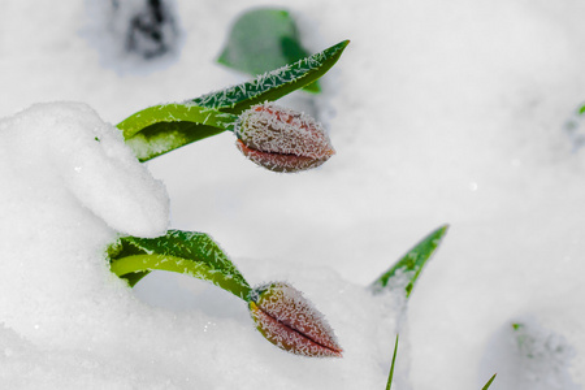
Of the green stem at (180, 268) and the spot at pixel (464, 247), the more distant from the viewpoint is the spot at pixel (464, 247).
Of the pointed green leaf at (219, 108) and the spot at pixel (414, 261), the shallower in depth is the pointed green leaf at (219, 108).
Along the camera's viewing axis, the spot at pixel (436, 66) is 0.622 metres out.
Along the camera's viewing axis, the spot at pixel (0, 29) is 0.602 metres out.
